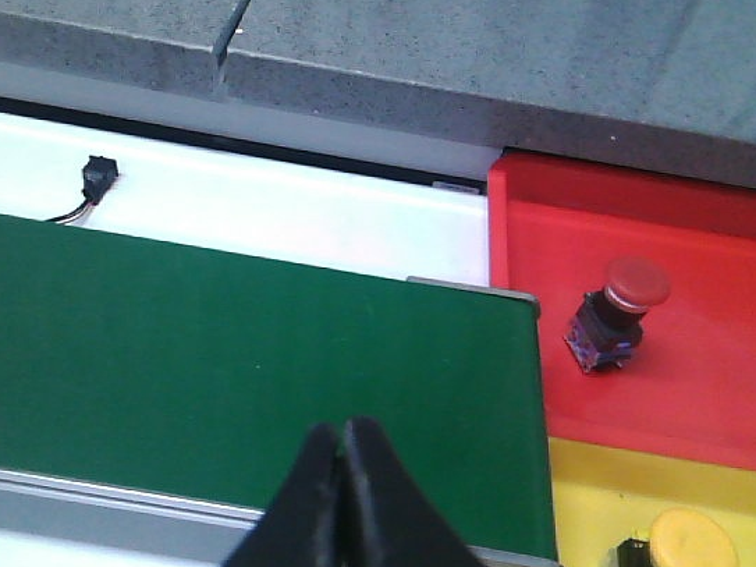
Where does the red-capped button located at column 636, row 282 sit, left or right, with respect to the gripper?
right

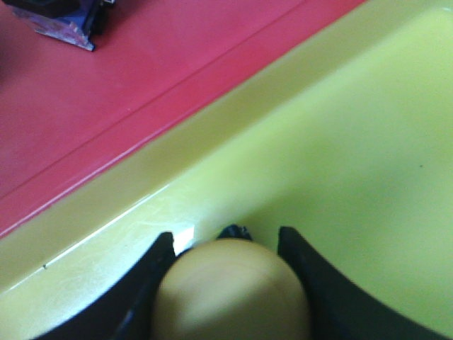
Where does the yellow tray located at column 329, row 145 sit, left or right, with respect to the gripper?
right

